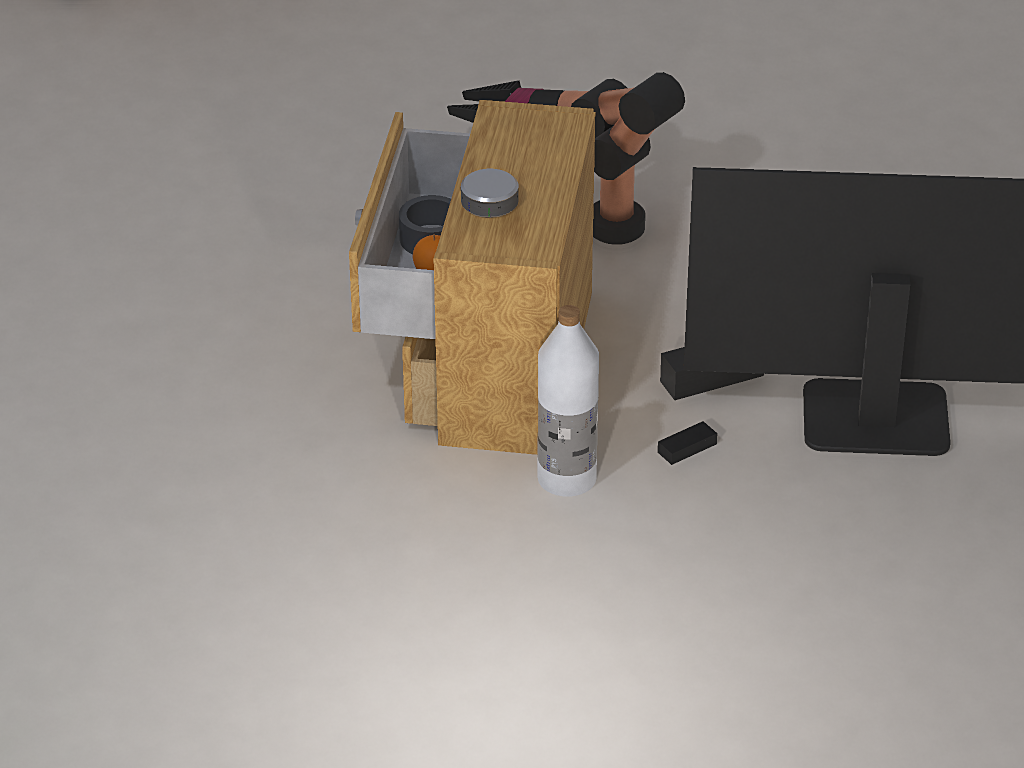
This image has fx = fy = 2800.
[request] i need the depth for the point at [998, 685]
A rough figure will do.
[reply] 3.8 metres
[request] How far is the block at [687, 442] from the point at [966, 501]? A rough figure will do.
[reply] 0.4 metres
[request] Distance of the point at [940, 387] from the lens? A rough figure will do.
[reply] 4.3 metres
